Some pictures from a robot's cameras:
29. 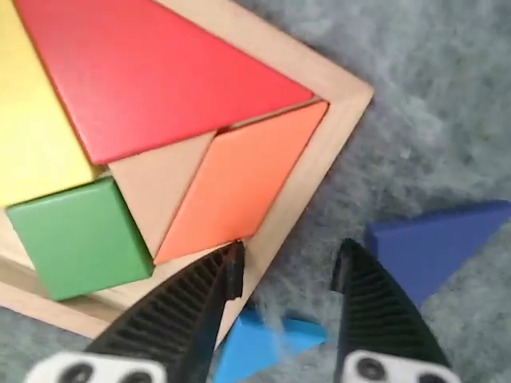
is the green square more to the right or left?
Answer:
left
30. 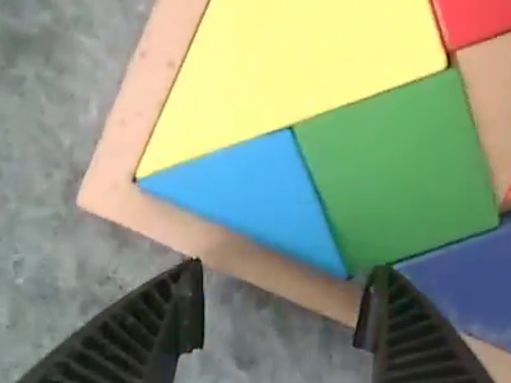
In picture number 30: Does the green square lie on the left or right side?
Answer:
right
